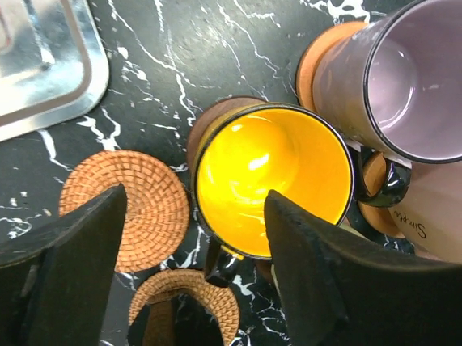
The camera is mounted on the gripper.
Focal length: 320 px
<question>Which horizontal direction does the yellow mug take toward the bare woven tan coaster @ 157,216 in this image, right or left?</question>
<answer>left</answer>
<question>Which vertical direction in the frame gets the yellow mug over to the bare woven tan coaster @ 157,216?</question>
<answer>down</answer>
